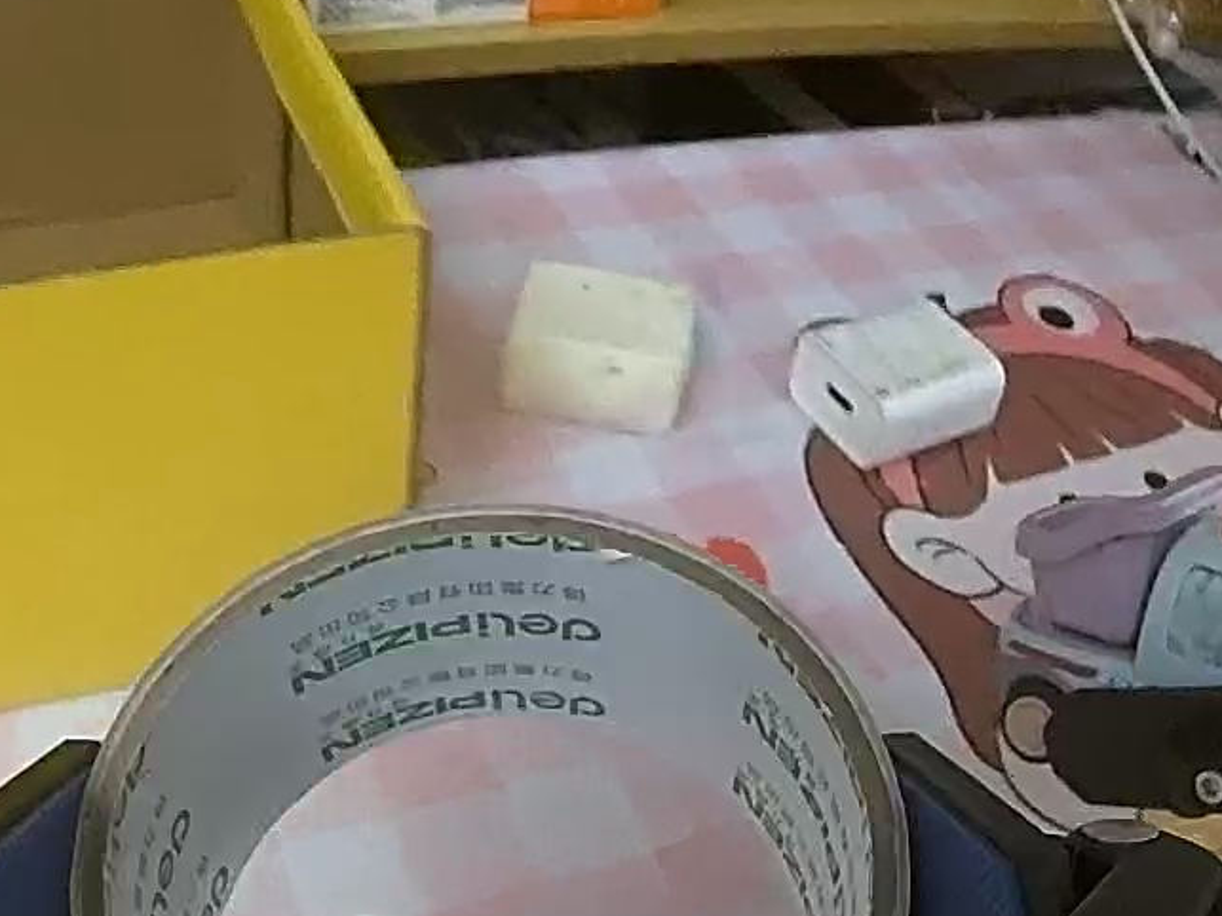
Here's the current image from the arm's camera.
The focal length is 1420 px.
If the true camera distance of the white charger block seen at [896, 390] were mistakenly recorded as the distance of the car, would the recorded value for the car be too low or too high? too high
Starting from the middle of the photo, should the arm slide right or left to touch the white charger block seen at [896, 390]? right
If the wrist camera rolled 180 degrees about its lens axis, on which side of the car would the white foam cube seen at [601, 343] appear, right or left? right
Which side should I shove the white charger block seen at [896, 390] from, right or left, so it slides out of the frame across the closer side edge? left
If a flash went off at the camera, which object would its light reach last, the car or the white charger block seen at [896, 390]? the white charger block
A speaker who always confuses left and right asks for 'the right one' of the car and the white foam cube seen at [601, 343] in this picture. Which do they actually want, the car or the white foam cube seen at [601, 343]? the white foam cube
